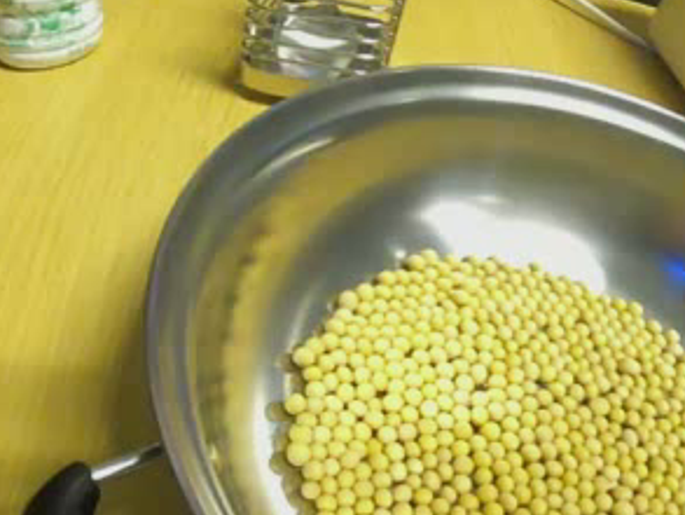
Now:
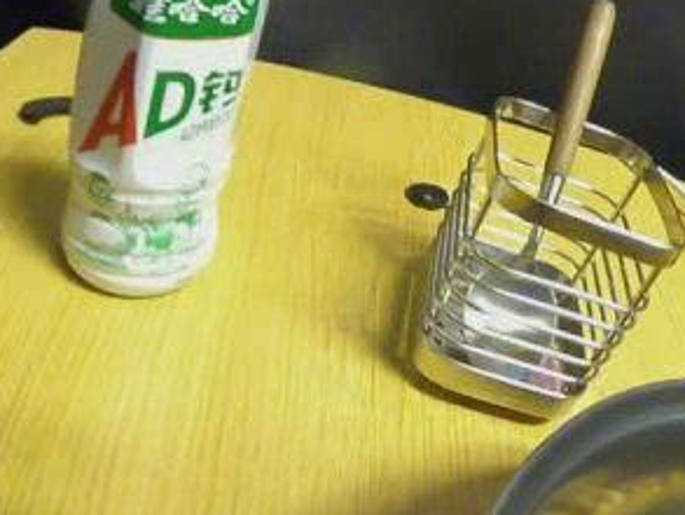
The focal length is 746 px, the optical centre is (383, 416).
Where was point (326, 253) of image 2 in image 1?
[192, 29]
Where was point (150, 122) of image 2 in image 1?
out of view
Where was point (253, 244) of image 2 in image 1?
[135, 28]
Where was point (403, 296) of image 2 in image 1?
[237, 42]
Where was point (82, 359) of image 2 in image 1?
out of view
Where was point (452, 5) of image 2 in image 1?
out of view
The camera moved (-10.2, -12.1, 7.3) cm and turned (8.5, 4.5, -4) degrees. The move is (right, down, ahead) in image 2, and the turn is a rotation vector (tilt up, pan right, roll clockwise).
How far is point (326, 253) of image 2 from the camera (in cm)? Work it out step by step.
Match in image 1: (192, 29)
Lens distortion: too large to triangulate
Depth by eye ~ 33.5 cm
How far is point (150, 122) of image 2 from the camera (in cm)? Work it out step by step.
Match in image 1: out of view, so can't triangulate
Depth by eye ~ 21.7 cm
